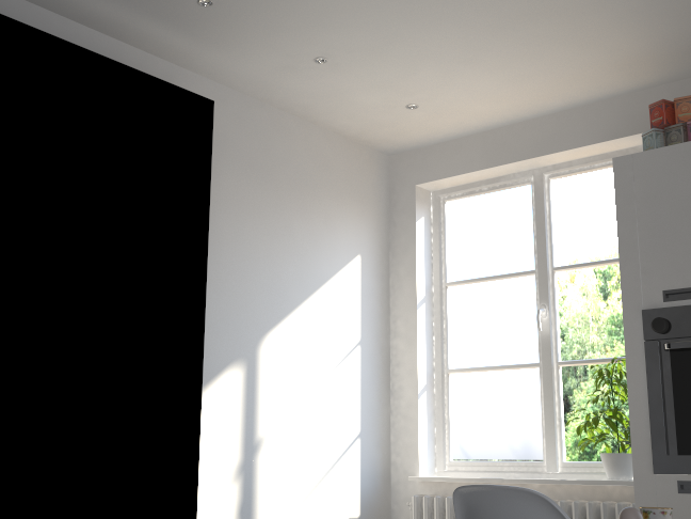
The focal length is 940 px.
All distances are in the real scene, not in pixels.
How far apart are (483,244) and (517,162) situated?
491mm

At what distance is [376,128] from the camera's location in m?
4.91

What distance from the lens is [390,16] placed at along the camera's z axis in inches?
146

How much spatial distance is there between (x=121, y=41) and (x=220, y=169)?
73 centimetres

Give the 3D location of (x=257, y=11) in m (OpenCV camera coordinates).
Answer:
(-0.34, -0.97, 3.66)

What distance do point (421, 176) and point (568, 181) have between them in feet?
25.4

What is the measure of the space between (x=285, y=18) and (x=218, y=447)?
5.93 ft

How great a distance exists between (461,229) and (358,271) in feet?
2.07

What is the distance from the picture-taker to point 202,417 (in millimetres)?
3973

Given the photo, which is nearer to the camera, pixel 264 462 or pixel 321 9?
pixel 321 9

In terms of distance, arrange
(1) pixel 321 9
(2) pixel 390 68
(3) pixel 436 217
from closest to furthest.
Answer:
(1) pixel 321 9 → (2) pixel 390 68 → (3) pixel 436 217

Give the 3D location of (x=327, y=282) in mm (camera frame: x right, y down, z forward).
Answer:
(-90, 115, 4752)

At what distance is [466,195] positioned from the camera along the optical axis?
16.9 ft

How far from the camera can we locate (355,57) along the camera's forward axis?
408 centimetres

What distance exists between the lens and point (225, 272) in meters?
4.20

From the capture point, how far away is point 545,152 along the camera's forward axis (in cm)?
470

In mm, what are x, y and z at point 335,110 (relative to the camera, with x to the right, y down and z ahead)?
(-51, -735, 4665)

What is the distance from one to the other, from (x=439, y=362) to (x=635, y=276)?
1.51 metres

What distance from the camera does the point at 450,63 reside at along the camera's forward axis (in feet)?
13.6

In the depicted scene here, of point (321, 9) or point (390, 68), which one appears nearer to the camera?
point (321, 9)

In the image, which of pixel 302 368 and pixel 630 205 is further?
pixel 302 368

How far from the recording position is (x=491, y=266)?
5002mm

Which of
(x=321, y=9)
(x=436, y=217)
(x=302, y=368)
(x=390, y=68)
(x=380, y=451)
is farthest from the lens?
(x=436, y=217)
